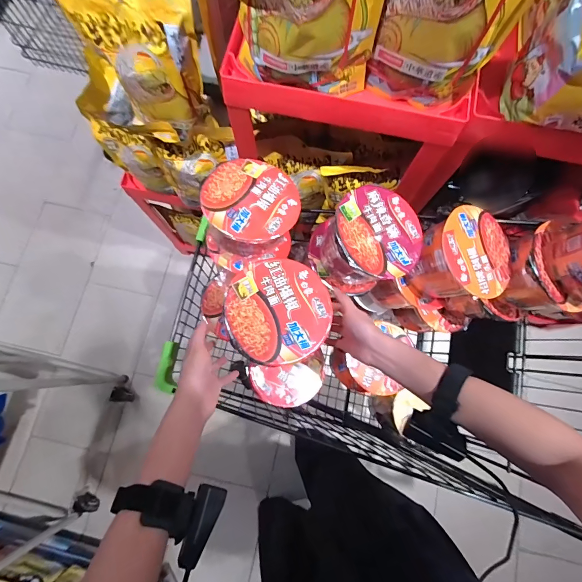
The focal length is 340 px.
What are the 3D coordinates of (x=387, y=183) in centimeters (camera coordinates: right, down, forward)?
(19.7, -21.8, 68.6)

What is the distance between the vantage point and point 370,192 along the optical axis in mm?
517

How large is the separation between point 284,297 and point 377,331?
135mm

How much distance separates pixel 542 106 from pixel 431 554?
57.0 centimetres

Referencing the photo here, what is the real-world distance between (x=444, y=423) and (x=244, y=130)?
52.9 cm

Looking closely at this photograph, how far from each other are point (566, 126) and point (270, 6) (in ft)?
1.304

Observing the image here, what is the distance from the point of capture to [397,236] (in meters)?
0.516

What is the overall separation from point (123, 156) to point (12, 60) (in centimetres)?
152.8

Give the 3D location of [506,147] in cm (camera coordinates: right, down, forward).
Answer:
(36.1, -24.1, 56.5)

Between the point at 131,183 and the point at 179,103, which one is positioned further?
the point at 131,183

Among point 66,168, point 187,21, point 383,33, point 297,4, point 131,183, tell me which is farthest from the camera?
point 66,168

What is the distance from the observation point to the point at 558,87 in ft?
1.291

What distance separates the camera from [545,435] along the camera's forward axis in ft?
1.060

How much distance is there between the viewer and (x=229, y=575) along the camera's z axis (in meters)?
1.175

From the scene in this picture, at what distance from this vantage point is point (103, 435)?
50.18 inches

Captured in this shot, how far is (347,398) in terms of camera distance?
2.950ft

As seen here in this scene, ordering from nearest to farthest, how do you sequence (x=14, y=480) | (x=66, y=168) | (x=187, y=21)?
(x=187, y=21)
(x=14, y=480)
(x=66, y=168)

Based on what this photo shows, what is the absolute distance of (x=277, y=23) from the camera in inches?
15.42

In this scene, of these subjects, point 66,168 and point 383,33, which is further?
point 66,168

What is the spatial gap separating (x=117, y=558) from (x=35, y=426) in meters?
1.392

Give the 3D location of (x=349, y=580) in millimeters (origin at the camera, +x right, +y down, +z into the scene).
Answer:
(66, 326, 380)

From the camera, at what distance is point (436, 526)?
50.5 centimetres

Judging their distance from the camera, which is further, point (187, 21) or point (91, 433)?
point (91, 433)
